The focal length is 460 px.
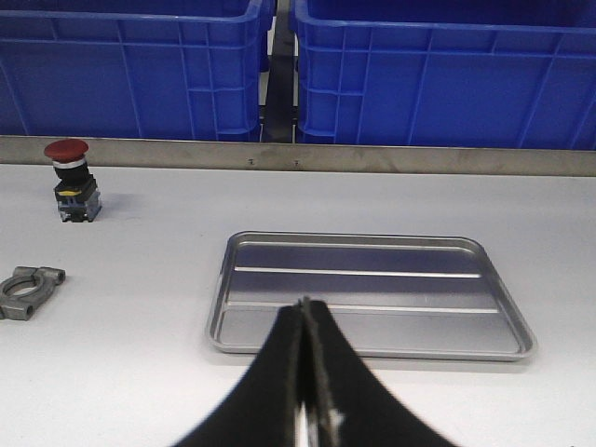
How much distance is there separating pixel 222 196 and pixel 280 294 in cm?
18.3

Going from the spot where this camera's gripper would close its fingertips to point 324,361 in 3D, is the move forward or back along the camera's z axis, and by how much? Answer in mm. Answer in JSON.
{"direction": "back", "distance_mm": 32}

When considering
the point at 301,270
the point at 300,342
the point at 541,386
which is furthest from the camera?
the point at 301,270

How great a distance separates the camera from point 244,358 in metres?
0.321

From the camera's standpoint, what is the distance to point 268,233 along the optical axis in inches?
17.29

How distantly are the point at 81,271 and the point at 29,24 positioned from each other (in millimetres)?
279

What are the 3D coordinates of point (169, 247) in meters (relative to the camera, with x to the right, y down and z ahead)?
(-0.118, 0.032, 0.433)

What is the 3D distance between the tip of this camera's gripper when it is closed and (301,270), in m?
0.287

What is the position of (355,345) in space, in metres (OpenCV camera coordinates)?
(0.043, 0.096, 0.330)

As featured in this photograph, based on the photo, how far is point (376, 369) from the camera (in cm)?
31.5

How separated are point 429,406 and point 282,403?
0.254 m

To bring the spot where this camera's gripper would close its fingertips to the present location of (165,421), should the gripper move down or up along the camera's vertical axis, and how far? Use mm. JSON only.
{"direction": "down", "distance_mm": 94}

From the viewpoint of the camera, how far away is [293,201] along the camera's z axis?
51.3 centimetres

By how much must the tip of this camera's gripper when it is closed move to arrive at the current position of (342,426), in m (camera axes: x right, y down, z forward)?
(0.004, -0.002, -0.051)

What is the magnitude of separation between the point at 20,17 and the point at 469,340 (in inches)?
20.79

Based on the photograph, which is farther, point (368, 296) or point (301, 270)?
point (301, 270)

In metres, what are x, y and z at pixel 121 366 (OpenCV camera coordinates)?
(-0.118, 0.104, 0.313)

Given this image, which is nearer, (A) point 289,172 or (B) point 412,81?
(B) point 412,81

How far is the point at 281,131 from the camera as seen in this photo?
23.26 inches

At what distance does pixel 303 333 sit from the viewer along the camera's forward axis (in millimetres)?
96

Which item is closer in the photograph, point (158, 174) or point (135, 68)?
point (135, 68)

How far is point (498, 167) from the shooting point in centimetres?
58.1

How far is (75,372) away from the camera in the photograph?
308mm

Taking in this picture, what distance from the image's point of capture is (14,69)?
51.8 centimetres

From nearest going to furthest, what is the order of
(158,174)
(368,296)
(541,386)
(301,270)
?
(541,386)
(368,296)
(301,270)
(158,174)

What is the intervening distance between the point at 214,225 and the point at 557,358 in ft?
1.033

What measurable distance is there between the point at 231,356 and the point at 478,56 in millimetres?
404
